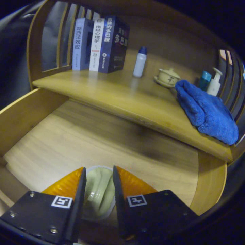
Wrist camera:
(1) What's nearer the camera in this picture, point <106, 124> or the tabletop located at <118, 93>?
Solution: Closer: the tabletop located at <118, 93>
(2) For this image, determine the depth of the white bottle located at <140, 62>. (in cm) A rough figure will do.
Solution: The depth is 32 cm.
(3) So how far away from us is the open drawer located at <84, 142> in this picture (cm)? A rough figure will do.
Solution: Roughly 24 cm from the viewpoint.
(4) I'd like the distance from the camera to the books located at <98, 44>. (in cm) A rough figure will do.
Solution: Around 25 cm.
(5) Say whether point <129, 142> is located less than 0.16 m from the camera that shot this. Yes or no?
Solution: No.
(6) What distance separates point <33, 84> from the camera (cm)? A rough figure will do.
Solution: It's about 19 cm away.
